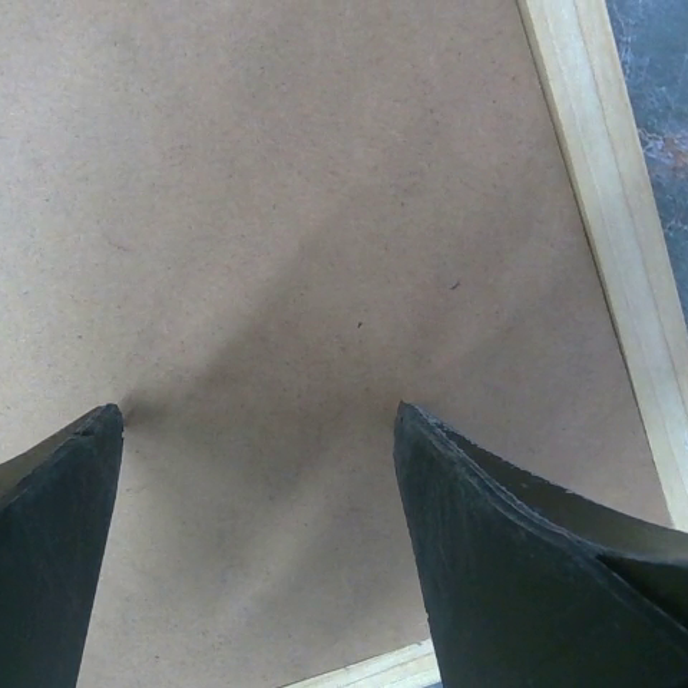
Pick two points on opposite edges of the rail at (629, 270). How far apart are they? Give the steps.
Actual size ≈ 1.7 cm
Opposite edges: (601, 279), (668, 259)
Size in the image = √((668 - 601)² + (279 - 259)²) = 70 px
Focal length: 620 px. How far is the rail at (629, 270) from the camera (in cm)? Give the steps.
Distance from the camera = focal length · actual size / size in the image = 620 · 1.7 / 70 = 15.1 cm
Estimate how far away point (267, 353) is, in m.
0.16
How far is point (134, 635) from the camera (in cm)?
17.9
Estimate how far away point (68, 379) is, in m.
0.16
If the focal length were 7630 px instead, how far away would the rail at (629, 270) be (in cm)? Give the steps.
Distance from the camera = focal length · actual size / size in the image = 7630 · 1.7 / 70 = 185.3 cm
